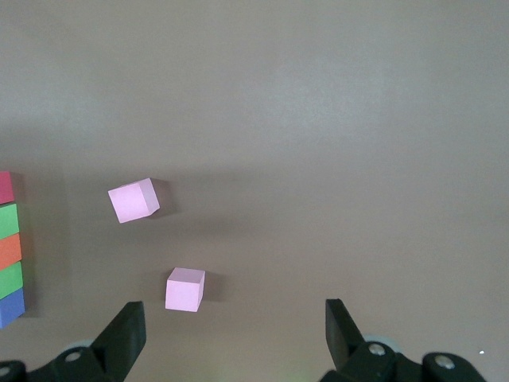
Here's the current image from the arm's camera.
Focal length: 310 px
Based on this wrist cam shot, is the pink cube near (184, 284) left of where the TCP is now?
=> yes
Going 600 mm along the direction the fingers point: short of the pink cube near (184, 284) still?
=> no
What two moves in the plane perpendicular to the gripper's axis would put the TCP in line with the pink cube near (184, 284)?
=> 120 mm to the left, then 161 mm down
